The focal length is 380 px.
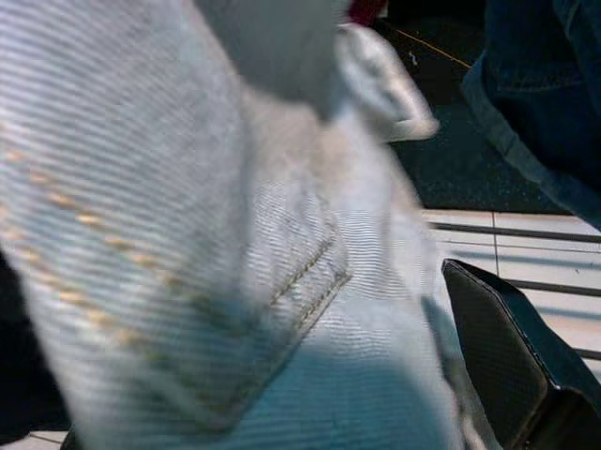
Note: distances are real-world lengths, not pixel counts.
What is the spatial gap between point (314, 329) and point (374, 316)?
0.057ft

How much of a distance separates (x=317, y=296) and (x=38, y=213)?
49 millimetres

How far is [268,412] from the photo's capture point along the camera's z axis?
0.242 feet

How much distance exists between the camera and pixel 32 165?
1.97 inches

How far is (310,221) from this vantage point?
0.082 meters

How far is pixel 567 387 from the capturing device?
66mm

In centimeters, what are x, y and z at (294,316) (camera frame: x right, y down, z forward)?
(-0.1, 1.7, 6.9)

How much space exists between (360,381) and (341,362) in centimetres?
1.6

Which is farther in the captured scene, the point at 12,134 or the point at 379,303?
the point at 379,303

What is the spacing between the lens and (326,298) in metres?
0.077

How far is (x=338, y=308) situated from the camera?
0.256 feet

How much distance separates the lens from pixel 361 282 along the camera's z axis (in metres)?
0.107

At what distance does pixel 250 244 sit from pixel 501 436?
0.218 feet

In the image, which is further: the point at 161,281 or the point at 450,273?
the point at 450,273

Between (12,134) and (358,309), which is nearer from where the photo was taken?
(12,134)

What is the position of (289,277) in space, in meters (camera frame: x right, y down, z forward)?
(-0.002, 0.011, 0.071)

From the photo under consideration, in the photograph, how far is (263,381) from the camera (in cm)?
7.6

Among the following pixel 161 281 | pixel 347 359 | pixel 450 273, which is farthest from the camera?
pixel 450 273

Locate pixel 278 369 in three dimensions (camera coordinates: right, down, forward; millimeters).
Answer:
(-5, 31, 79)

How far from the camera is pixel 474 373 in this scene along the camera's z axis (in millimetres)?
92

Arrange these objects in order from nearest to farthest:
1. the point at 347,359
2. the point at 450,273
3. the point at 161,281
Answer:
the point at 161,281, the point at 347,359, the point at 450,273

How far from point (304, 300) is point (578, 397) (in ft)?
0.166
